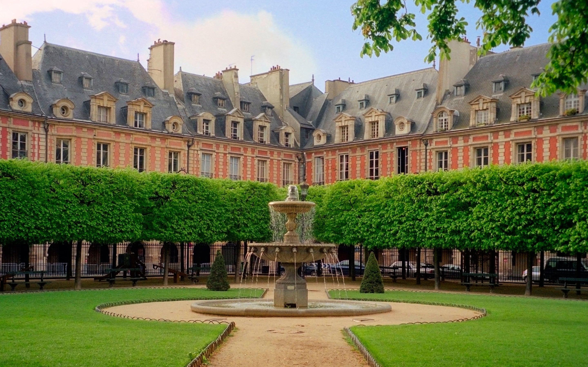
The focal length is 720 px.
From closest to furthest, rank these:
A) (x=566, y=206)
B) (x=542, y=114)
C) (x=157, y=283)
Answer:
(x=566, y=206), (x=157, y=283), (x=542, y=114)

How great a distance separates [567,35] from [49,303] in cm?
1585

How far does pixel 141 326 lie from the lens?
14516mm

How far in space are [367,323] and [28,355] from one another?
309 inches

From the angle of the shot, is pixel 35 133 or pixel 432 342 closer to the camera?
pixel 432 342

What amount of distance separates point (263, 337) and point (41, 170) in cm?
1778

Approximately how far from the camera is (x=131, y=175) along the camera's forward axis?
31234mm

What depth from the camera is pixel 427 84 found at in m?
46.9

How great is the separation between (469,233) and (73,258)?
77.9 feet

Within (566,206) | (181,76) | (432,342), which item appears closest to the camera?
(432,342)

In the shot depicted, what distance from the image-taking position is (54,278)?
34125 millimetres

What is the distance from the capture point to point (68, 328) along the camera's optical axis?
1380 centimetres

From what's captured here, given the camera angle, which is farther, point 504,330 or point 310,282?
point 310,282

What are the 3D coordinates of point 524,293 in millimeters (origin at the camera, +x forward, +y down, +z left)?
(28484, 4378, -9132)

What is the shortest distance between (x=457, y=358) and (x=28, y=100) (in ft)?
111

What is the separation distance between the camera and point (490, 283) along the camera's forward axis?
29188mm

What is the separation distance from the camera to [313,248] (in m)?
18.4

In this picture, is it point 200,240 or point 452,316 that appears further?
point 200,240

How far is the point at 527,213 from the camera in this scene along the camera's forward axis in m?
27.9

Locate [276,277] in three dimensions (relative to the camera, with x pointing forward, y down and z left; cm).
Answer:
(3897, 509, 96)

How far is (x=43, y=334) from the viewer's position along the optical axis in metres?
12.9

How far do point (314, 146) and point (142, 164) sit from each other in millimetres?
12774

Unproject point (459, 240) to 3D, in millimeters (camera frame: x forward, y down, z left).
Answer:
(30172, 2411, -6950)
